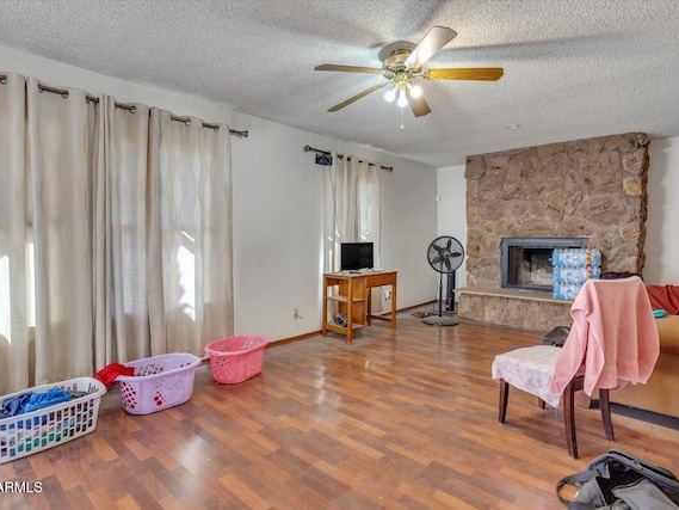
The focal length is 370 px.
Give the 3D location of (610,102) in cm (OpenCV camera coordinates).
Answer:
(233, -132, 319)

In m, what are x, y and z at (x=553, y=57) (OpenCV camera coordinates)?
(1.39, -1.29, 2.41)

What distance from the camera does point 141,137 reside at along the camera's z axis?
279 centimetres

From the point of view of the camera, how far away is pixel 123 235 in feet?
8.91

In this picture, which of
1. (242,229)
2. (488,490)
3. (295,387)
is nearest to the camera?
(488,490)

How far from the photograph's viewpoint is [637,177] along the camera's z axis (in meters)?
4.12

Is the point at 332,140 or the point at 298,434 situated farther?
the point at 332,140

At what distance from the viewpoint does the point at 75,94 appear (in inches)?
98.1

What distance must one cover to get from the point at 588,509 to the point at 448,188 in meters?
5.31

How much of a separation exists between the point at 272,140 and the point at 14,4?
2.20 m

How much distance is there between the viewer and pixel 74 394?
2222 millimetres

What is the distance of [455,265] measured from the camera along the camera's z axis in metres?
4.91

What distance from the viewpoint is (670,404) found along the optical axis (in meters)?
2.23

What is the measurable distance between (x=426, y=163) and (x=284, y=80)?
3667 millimetres

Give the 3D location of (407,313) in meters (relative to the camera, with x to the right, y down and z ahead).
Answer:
(1.02, 0.88, 5.54)

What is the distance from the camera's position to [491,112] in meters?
3.47

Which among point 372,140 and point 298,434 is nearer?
point 298,434

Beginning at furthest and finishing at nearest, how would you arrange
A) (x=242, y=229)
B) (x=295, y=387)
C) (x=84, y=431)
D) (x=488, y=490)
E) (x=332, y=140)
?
1. (x=332, y=140)
2. (x=242, y=229)
3. (x=295, y=387)
4. (x=84, y=431)
5. (x=488, y=490)

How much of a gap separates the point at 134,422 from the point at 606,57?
12.5 feet

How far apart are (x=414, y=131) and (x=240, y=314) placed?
8.90 ft

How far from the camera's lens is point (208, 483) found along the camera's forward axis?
171 centimetres

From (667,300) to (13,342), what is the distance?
455 centimetres

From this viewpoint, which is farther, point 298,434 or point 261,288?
point 261,288
